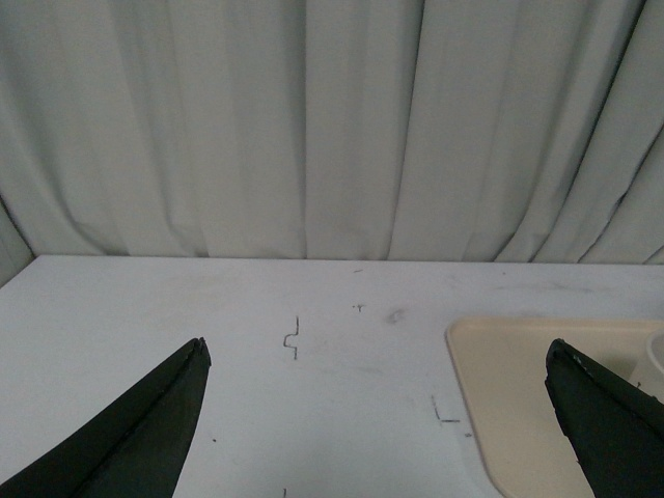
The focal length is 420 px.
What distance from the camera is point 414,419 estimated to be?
0.384 meters

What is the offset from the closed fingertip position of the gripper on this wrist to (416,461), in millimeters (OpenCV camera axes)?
(63, 153, 246)

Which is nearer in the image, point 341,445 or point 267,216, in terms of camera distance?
point 341,445

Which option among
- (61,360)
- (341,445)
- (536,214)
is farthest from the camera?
(536,214)

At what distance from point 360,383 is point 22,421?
0.317 m

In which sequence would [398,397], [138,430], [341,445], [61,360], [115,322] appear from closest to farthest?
[138,430] → [341,445] → [398,397] → [61,360] → [115,322]

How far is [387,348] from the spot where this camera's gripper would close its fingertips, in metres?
0.380

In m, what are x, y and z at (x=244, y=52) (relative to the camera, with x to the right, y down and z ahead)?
(-0.093, -0.214, 0.436)

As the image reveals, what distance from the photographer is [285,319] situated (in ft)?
1.667

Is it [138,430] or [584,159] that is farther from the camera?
[584,159]

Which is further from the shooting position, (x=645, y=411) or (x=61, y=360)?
(x=61, y=360)

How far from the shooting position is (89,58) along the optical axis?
43.8cm

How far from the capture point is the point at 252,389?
1.353 feet

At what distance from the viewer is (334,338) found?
1.575 ft

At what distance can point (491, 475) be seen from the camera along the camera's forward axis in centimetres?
33.4

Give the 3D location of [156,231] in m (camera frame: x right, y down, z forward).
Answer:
(-0.250, -0.033, 0.587)

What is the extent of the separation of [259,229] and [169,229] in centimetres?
12.9

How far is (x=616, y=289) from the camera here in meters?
0.578

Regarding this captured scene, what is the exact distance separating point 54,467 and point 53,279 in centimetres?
61.9

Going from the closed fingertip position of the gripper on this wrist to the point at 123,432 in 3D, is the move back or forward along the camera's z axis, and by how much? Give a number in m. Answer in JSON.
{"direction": "back", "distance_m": 0.033}

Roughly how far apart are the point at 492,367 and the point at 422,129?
278 millimetres

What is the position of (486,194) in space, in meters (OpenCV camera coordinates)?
(0.204, -0.080, 0.547)

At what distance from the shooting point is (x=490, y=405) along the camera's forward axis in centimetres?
39.7

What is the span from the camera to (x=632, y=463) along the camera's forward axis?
0.246ft

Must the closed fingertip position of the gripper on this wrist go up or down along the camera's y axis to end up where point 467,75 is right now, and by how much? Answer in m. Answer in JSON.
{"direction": "up", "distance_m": 0.216}

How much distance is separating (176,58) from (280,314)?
312 millimetres

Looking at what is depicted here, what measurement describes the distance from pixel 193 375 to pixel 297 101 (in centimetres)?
43.3
